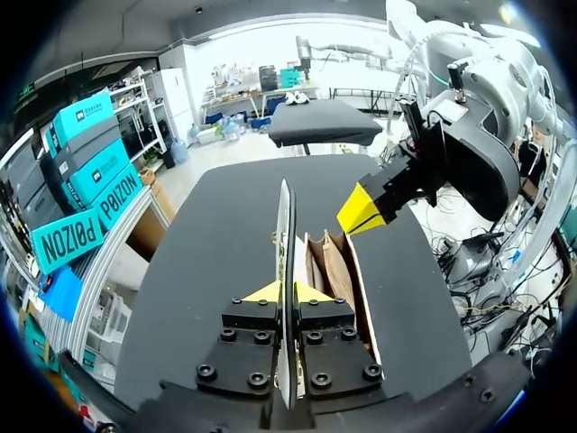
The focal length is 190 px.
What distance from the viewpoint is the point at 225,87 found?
4084 mm

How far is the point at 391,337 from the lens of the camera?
0.749ft

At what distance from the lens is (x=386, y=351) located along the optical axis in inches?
8.39

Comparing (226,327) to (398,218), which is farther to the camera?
(398,218)

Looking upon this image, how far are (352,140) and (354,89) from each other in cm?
407.4

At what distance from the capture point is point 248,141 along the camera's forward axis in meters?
3.452

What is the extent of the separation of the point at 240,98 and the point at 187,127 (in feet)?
4.677

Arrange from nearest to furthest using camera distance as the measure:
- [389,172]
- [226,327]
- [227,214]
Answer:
[226,327]
[389,172]
[227,214]

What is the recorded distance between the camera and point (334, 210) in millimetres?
473

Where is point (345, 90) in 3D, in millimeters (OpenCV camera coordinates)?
(1442, -3103, 3893)

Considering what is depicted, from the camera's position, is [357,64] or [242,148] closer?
[357,64]

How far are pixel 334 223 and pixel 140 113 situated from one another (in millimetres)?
4191

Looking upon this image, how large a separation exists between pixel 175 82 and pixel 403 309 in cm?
506.4

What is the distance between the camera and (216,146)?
3.534 m

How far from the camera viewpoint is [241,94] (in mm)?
4079

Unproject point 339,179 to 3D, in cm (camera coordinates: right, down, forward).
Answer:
(16.1, -11.2, 57.9)

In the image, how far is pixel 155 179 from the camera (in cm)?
92.2

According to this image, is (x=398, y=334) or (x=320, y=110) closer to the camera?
(x=398, y=334)

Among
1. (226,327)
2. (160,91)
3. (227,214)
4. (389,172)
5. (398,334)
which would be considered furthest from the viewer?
(160,91)

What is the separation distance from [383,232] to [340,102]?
5.951 feet

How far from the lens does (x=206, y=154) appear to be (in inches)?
128.98

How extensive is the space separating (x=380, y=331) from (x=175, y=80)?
5.085m

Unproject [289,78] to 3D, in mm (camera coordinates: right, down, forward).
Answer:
(41, -3241, 3728)
